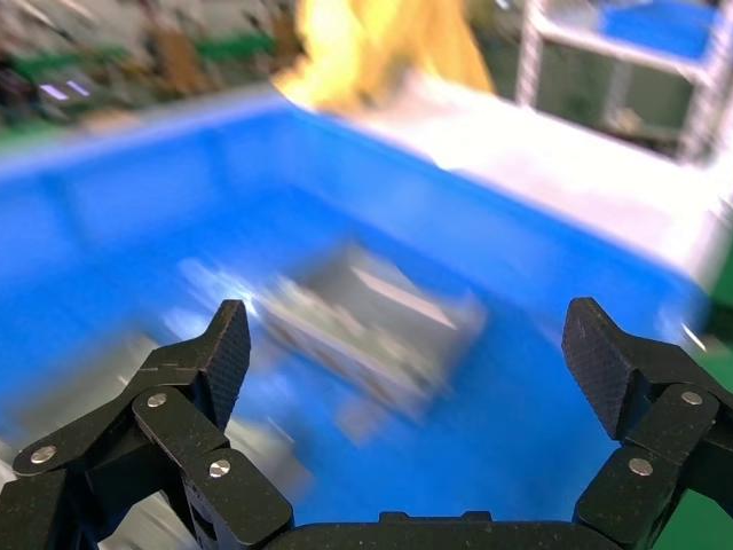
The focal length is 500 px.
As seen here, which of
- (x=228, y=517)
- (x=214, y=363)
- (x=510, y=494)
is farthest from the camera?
(x=510, y=494)

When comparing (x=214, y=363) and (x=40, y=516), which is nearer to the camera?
(x=40, y=516)

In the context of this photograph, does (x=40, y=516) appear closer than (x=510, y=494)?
Yes

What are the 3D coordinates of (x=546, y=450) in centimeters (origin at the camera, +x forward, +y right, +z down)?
(27.2, 10.0, 9.7)

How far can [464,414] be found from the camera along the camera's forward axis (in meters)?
0.292

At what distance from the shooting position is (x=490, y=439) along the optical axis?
0.914ft

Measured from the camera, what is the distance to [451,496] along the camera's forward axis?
0.249 meters

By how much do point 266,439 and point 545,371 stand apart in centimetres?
18.1

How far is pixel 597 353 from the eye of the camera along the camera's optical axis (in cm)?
13.5

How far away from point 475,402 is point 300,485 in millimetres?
115

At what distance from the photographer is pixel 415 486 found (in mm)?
254

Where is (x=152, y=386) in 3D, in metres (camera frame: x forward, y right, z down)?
(0.112, -0.048, 0.025)

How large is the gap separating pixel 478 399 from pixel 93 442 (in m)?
0.244

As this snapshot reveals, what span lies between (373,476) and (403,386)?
0.181 ft

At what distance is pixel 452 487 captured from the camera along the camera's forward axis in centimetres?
25.3

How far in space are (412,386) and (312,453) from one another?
0.069 metres

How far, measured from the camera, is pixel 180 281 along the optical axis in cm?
37.0

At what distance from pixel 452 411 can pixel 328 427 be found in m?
0.074

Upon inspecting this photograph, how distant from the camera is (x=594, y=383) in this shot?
137 millimetres

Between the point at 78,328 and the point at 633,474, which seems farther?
the point at 78,328

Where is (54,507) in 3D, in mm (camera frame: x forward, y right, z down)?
(80, -51, 38)

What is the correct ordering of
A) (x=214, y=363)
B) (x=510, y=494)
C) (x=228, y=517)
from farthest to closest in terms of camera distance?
1. (x=510, y=494)
2. (x=214, y=363)
3. (x=228, y=517)

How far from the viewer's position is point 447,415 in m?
0.291
